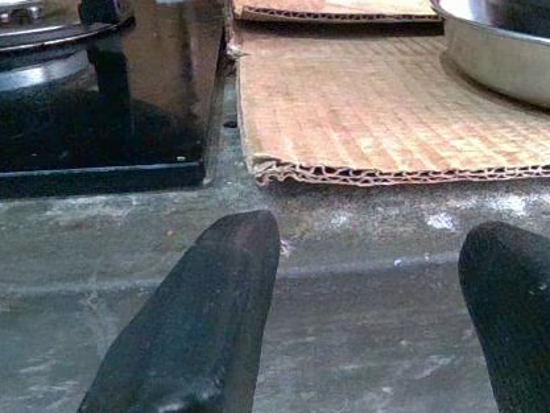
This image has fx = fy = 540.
Is point (293, 338) located more distant from the camera compared to point (57, 148)?
a. No
b. Yes
Answer: a. No
What's the distance between point (362, 178) and point (445, 399)?
a. 142 mm
b. 262 mm
c. 77 mm
Answer: c. 77 mm
What is the depth value of point (314, 127)?
a. 88 mm
b. 129 mm
c. 191 mm
d. 59 mm
Answer: c. 191 mm
Please tell me whether point (65, 164) or point (41, 288) is farther from the camera.
a. point (65, 164)
b. point (41, 288)
Answer: a. point (65, 164)
Estimate the distance between the camera and point (362, 178).
a. 251 mm
b. 154 mm
Answer: b. 154 mm
please estimate depth for point (445, 399)
a. 243 mm
b. 170 mm
Answer: b. 170 mm
Can you estimate how far point (41, 288) is from point (65, 164)?
a. 50 mm
b. 28 mm
c. 9 mm
d. 16 mm
Answer: a. 50 mm
